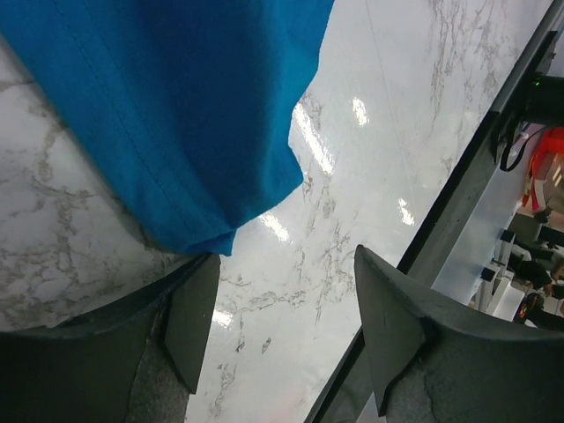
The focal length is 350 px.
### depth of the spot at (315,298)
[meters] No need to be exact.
0.24

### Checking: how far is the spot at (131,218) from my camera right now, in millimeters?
117

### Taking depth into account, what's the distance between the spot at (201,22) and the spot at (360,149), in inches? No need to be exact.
5

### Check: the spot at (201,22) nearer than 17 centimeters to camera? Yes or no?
yes

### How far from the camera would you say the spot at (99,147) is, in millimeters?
99

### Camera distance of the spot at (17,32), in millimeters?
78

